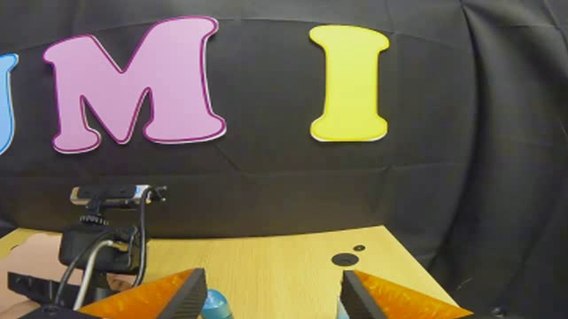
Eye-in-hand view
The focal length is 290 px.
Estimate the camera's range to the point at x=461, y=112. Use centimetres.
59.6

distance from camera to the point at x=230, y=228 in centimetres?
61.4

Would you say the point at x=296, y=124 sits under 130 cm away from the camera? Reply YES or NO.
YES

